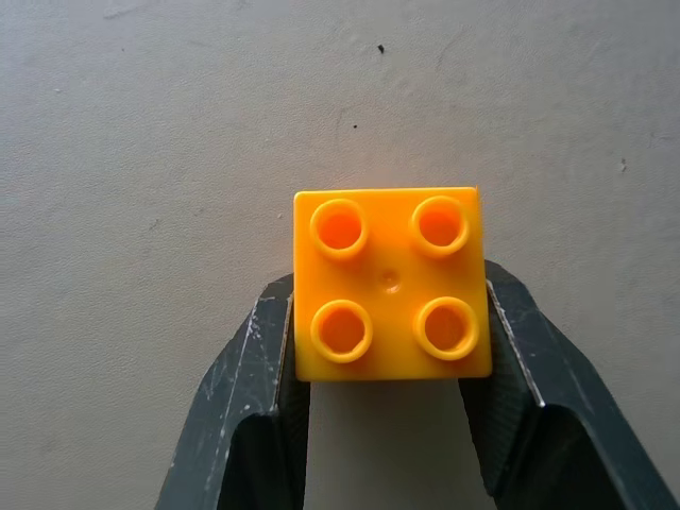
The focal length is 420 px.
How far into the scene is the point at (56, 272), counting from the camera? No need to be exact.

It's about 11 cm away.

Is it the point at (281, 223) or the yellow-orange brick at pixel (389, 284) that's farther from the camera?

Looks like the point at (281, 223).

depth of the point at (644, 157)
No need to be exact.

Around 11 cm.

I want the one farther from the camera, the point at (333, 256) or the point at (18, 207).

It would be the point at (18, 207).

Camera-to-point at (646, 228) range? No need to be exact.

I'd say 11 cm.

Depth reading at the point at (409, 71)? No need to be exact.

Roughly 11 cm.

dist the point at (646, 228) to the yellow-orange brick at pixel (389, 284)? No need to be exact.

I get 8 cm.

